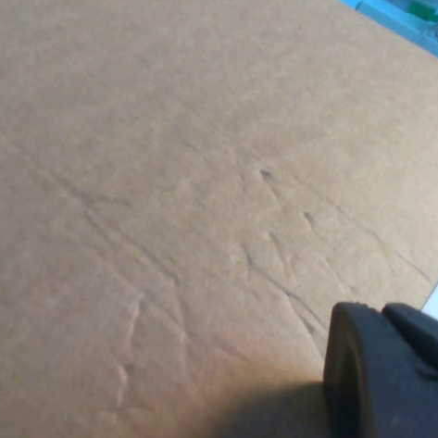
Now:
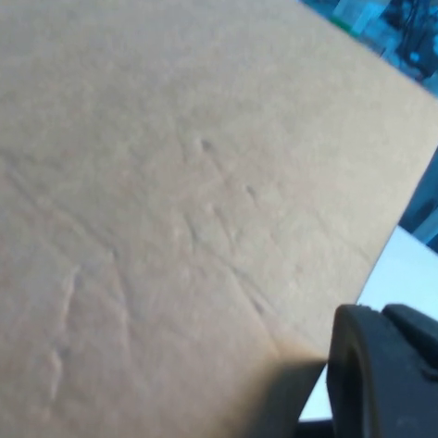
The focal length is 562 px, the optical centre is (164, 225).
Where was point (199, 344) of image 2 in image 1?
[251, 361]
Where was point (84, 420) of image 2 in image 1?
[145, 426]
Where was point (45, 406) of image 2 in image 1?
[112, 412]
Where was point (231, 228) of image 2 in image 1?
[287, 253]
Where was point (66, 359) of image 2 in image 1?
[130, 373]
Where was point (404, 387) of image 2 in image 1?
on the gripper
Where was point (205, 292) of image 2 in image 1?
[258, 314]
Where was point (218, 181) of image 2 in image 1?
[275, 208]
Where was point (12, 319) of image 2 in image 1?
[86, 338]
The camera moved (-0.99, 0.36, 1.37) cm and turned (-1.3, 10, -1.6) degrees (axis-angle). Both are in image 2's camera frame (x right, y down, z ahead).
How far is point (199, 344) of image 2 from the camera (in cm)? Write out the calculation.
Same point in image 1: (251, 361)
Lens distortion: small
Corrected for the turn = (251, 361) rotated by (1.3, -10, 1.6) degrees = (148, 347)
Disparity in x = 148 − 199 = -51 px
Pixels from centre = 148 − 164 = -16 px
Depth = (focal length × move right − pixels from centre × move ahead) / disparity = (562 × (-0.99) − (-16) × 1.37) / (-51) = (-556.38 − (-21.92)) / (-51) = -534.46 / (-51) = 10.5 cm
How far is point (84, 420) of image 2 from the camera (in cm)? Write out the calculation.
Same point in image 1: (145, 426)
Lens distortion: small
Corrected for the turn = (145, 426) rotated by (1.3, -10, 1.6) degrees = (40, 414)
Disparity in x = 40 − 84 = -44 px
Pixels from centre = 40 − 164 = -124 px
Depth = (focal length × move right − pixels from centre × move ahead) / disparity = (562 × (-0.99) − (-124) × 1.37) / (-44) = (-556.38 − (-169.88)) / (-44) = -386.5 / (-44) = 8.8 cm
